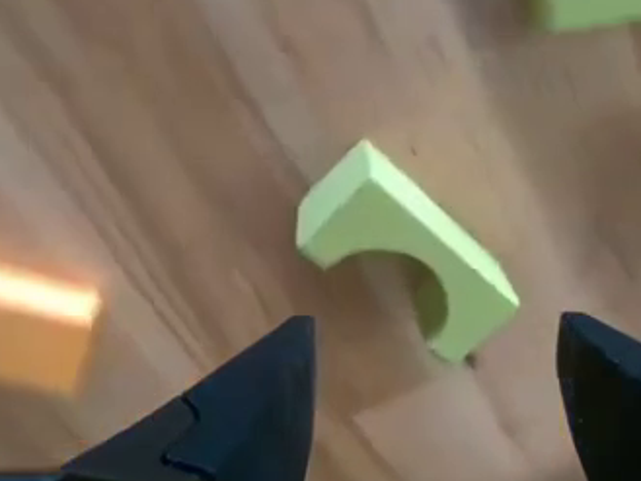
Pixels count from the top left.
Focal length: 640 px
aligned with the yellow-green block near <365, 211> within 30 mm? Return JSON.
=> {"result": true}
